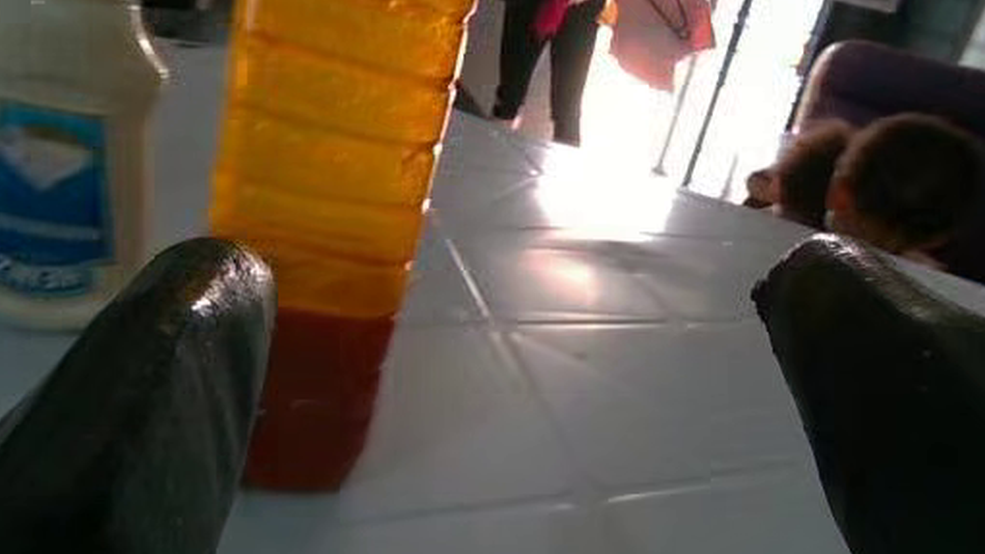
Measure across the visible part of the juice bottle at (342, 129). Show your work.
Physical size ≈ 5.5 cm
Edges: (223, 110), (441, 146)
Apparent size = √((441 − 223)² + (146 − 110)²) = 221 px
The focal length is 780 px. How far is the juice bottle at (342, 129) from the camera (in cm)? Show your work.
Distance from the camera = focal length × physical size / apparent size = 780 × 5.5 / 221 = 19.4 cm
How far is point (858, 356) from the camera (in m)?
0.081
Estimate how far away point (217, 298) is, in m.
0.082
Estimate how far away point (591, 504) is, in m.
0.254
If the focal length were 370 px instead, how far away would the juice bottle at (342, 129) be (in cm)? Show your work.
Distance from the camera = focal length × physical size / apparent size = 370 × 5.5 / 221 = 9.2 cm
